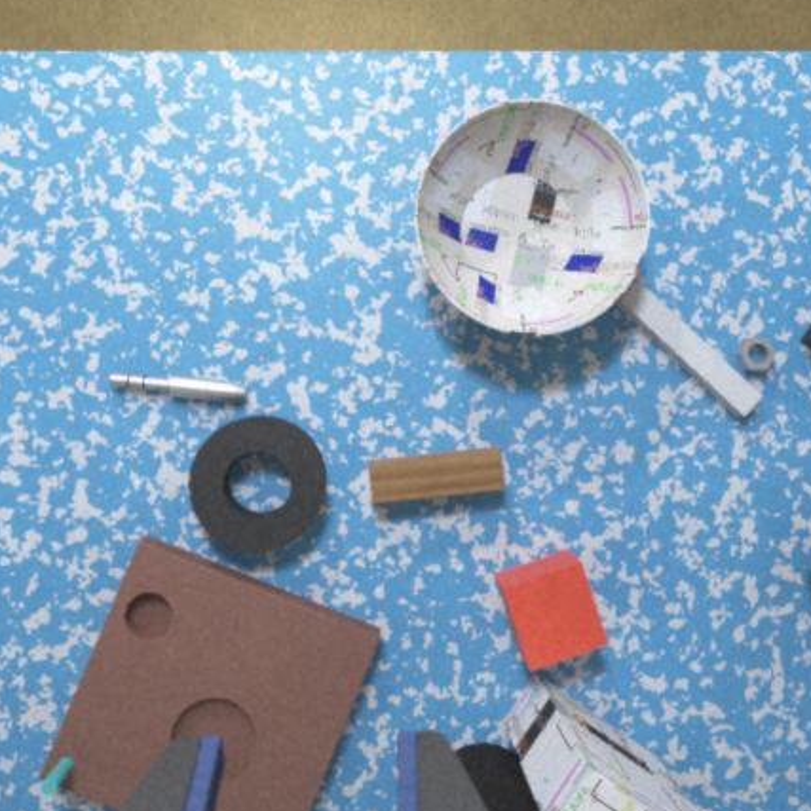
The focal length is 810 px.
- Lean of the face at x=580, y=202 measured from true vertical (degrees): 40°
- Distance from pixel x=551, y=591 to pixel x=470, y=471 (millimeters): 67 mm
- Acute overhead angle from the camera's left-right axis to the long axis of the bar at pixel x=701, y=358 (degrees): 43°
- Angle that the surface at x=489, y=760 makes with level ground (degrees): 90°
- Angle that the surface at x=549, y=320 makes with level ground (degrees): 60°
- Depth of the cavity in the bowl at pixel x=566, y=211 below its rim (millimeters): 37 mm
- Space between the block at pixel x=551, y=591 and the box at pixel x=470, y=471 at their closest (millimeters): 41 mm
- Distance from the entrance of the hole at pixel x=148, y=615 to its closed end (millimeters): 10 mm
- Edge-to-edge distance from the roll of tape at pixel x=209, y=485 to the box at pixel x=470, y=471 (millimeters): 21 mm
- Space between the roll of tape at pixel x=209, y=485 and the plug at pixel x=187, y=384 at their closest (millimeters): 8 mm
